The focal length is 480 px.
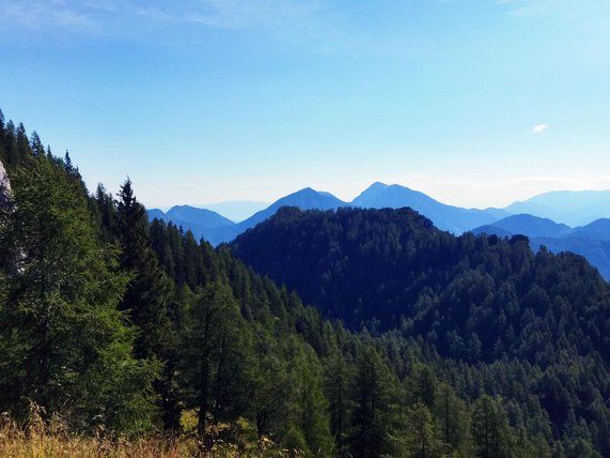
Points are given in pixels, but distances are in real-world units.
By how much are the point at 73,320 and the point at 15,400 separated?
2464mm

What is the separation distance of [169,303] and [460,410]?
1151 inches

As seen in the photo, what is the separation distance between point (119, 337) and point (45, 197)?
448cm

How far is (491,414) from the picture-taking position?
45186 millimetres

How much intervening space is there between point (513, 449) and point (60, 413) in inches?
1884

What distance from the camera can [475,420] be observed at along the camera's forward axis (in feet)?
152

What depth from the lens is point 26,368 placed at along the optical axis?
12514 millimetres

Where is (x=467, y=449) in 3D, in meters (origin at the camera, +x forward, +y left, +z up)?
(42.71, -14.14, -19.31)

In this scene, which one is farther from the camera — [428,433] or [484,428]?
[484,428]

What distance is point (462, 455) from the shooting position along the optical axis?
40.5 m

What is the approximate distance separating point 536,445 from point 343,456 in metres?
52.0

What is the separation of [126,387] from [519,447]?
49.8 m

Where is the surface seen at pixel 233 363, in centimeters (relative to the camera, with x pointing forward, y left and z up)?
(2904, 439, -815)

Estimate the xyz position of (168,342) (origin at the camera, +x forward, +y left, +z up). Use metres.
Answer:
(29.63, 8.57, -7.09)

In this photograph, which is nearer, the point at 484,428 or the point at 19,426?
the point at 19,426

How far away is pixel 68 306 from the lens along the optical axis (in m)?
12.6

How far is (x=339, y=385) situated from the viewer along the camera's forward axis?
37993 millimetres

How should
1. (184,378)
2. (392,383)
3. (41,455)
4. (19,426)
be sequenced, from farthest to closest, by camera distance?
1. (392,383)
2. (184,378)
3. (19,426)
4. (41,455)

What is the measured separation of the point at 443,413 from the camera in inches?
1781

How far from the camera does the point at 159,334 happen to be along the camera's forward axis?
28744 mm

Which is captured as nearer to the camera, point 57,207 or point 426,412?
point 57,207

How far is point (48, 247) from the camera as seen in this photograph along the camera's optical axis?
1297 centimetres

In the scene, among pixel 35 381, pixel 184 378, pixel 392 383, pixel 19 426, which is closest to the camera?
pixel 19 426
